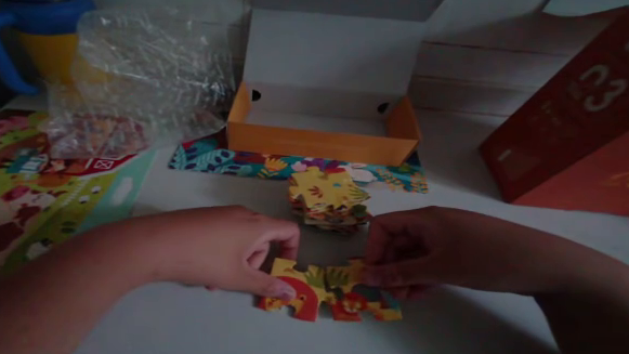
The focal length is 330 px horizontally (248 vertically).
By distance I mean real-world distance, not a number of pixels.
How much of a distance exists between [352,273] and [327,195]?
0.302ft

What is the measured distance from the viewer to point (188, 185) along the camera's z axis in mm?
360

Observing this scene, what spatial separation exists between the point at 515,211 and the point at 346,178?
0.20 m

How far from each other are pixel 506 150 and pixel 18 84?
60.1 cm

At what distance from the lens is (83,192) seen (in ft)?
1.07

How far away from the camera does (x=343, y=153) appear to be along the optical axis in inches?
16.90

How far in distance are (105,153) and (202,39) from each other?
21.8 cm

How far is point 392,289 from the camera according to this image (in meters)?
0.28

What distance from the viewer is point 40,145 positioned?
359mm

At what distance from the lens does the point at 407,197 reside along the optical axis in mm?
406

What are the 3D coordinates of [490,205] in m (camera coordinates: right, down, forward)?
(0.191, 0.043, 0.412)

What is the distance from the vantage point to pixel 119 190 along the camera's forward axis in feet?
1.10

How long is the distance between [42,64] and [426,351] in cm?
55.6

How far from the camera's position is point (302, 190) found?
1.039 feet

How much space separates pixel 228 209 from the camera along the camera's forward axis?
0.25 meters

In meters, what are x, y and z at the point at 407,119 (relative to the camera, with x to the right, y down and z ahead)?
(0.122, -0.104, 0.487)

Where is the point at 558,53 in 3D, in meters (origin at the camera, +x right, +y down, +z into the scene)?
(0.295, -0.201, 0.475)
